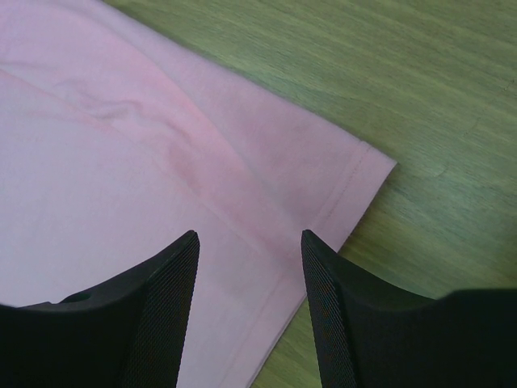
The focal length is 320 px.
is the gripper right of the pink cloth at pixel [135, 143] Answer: yes
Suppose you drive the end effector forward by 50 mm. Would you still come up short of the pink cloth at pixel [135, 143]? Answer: yes
